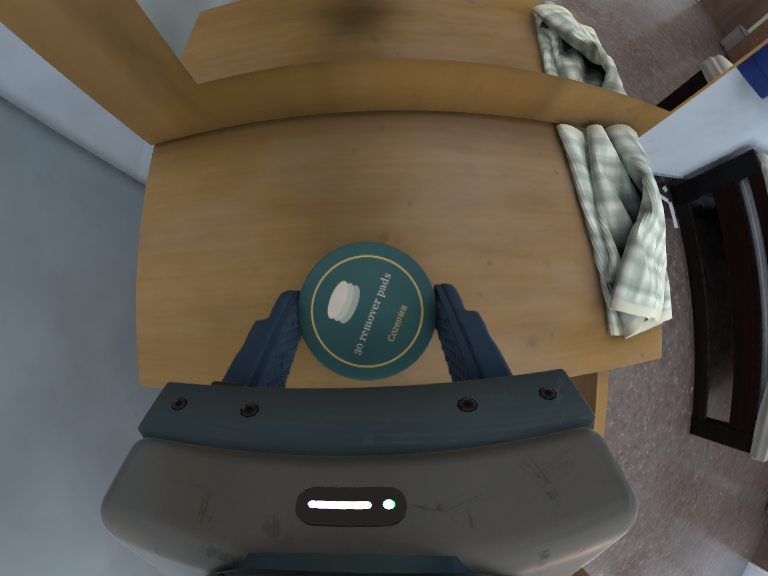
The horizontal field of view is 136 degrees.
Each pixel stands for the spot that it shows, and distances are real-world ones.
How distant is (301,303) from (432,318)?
6.2cm

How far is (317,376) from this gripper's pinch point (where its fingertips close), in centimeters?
7.6

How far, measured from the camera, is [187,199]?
0.22m

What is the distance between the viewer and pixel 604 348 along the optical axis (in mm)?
212

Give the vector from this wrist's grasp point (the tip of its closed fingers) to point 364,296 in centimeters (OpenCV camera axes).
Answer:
(-0.1, -0.4, -1.4)

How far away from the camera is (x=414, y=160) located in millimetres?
221

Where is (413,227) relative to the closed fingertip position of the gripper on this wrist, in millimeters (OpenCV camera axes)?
(28, -49, 53)

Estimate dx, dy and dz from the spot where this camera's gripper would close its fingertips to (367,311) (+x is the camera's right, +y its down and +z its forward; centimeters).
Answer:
(0.1, 0.3, -1.4)

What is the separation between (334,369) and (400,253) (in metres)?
0.06

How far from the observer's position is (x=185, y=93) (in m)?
0.16

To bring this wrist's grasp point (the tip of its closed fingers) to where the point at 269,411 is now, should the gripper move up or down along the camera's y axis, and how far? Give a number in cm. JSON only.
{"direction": "down", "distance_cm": 2.0}

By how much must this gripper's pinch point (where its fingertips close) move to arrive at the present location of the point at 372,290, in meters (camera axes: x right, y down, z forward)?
(0.003, -0.007, -0.013)

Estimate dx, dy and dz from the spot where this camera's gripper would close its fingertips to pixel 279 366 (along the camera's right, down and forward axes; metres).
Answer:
(-0.031, 0.021, -0.048)

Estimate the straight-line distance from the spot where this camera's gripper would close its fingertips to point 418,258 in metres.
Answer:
0.07

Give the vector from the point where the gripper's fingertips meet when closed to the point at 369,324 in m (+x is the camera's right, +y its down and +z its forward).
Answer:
(0.002, 0.009, -0.014)

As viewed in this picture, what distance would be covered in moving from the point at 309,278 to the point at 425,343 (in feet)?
0.20

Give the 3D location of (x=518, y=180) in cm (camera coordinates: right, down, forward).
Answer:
(10.1, -8.1, 22.1)

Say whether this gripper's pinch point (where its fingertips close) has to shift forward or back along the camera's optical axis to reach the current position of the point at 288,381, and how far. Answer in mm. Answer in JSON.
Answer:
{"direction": "forward", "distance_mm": 43}

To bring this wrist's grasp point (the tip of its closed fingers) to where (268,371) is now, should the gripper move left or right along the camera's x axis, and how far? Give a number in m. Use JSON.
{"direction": "left", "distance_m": 0.032}

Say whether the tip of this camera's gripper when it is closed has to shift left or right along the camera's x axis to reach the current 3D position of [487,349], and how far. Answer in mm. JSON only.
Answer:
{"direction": "right", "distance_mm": 44}
